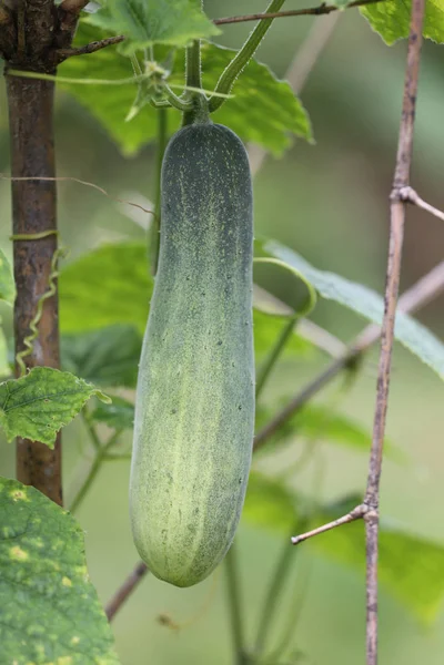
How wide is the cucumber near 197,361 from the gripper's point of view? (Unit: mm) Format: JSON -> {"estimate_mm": 45}
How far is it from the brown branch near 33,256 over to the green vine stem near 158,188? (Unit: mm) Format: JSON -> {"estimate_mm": 93}
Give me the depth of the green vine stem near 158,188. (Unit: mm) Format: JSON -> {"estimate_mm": 667}
